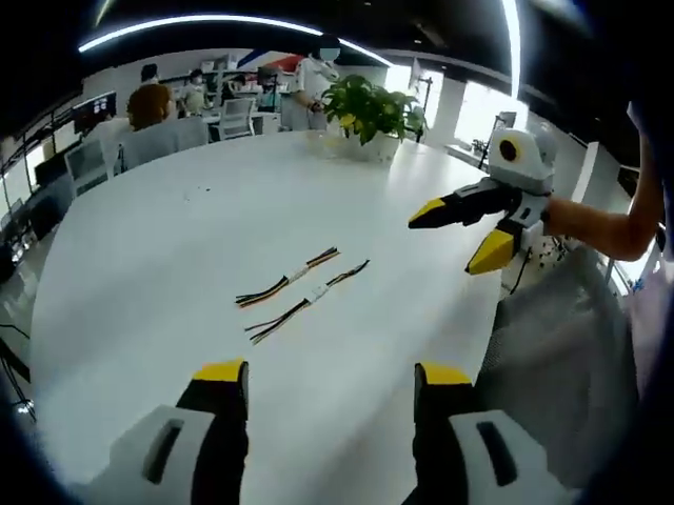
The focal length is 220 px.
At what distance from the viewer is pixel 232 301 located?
0.23 meters

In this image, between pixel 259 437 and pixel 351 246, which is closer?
pixel 259 437

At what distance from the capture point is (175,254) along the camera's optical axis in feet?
0.87

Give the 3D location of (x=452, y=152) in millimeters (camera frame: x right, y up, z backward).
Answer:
(1626, 1524, -2469)

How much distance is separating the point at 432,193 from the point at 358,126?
1.031ft

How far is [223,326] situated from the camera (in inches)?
7.93

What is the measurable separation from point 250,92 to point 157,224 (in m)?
5.58

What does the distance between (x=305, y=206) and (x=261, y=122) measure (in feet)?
9.83

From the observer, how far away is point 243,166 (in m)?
0.56

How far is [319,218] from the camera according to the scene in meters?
0.39

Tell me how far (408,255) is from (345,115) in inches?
21.24

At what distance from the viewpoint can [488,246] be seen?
0.490 feet

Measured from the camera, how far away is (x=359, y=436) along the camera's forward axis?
0.14m

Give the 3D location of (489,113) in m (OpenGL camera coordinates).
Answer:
(3.302, 3.189, -3.027)

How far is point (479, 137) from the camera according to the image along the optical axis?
3421 mm

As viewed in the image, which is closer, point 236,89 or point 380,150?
point 380,150

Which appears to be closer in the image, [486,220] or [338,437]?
[338,437]
